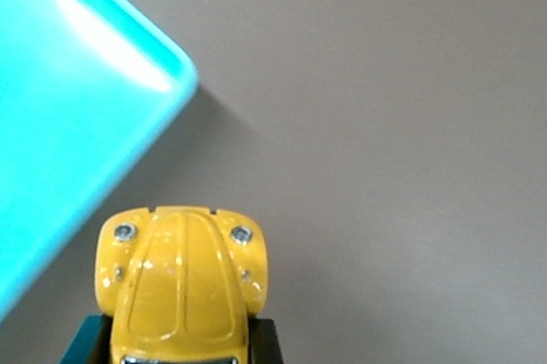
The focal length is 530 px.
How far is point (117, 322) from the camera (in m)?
0.142
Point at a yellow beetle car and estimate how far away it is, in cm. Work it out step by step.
Location: (182, 272)
Endpoints: (110, 347), (248, 347)
Size in pixels = 248 − 110 = 138 px
Physical size ≈ 3.6 cm
Depth = focal length × physical size ÷ size in pixels = 530 × 3.6 ÷ 138 = 13.8 cm
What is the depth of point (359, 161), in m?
0.365
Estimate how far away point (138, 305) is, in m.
0.140
